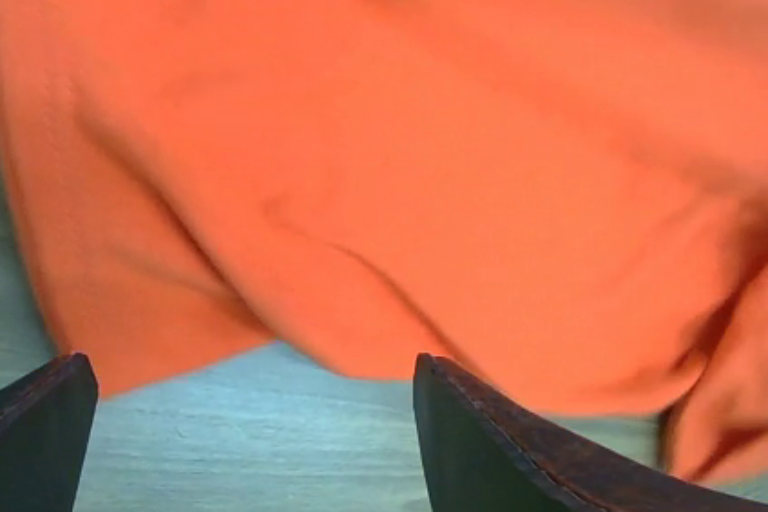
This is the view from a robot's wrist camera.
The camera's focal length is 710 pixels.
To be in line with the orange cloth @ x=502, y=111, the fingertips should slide 9.4cm right.
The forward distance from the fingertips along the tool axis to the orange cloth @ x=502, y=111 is 14.9cm.
